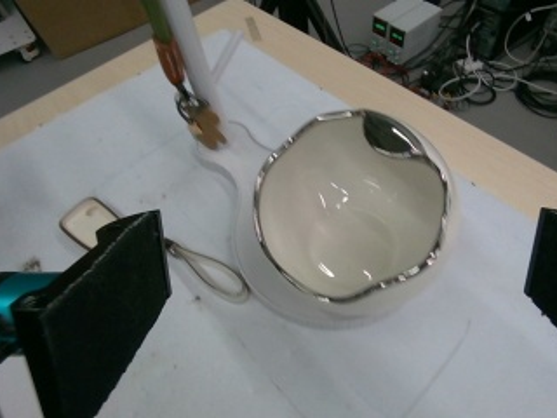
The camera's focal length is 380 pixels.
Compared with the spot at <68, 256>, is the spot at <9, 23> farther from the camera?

yes

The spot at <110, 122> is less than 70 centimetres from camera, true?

yes

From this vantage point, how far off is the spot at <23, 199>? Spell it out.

thirty-nine centimetres

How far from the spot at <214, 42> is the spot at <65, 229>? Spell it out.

thirty-one centimetres

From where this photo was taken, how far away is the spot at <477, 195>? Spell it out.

thirty-three centimetres

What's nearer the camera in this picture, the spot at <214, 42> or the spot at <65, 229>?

the spot at <65, 229>

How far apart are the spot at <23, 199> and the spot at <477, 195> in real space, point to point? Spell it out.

forty-four centimetres

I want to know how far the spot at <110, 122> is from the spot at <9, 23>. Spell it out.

one hundred seventy-two centimetres

